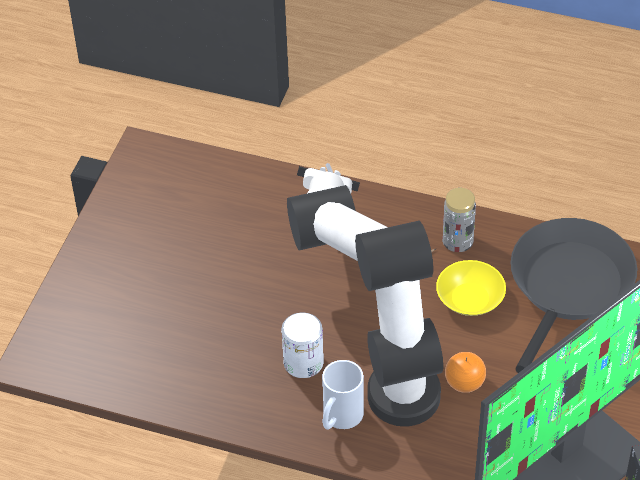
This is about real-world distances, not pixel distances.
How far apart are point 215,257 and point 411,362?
0.55 m

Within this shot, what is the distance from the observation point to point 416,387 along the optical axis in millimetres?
3157

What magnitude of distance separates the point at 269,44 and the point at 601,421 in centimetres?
187.7

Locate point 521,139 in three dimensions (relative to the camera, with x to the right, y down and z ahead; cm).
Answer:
(54.7, -27.3, 481.0)

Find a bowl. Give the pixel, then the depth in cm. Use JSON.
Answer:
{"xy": [471, 287], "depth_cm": 339.4}

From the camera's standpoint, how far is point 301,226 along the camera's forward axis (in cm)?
321.2

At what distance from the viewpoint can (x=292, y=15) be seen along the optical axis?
5.15m

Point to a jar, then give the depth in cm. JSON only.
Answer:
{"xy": [459, 220], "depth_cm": 337.7}

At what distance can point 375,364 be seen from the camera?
10.277 feet

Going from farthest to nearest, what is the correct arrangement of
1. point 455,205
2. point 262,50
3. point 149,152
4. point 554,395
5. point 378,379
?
point 262,50, point 149,152, point 455,205, point 378,379, point 554,395

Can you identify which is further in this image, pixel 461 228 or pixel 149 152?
pixel 149 152

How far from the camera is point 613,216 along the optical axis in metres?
4.62

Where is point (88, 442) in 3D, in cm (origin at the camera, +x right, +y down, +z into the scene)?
(-55.0, 48.1, 420.5)

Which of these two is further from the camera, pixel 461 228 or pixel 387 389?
pixel 461 228

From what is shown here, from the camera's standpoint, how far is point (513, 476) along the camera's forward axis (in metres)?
2.98

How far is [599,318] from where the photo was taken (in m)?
2.83

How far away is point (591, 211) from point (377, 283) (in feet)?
5.76

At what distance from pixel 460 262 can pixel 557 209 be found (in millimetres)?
1307

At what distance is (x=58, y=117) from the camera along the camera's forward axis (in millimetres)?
4902
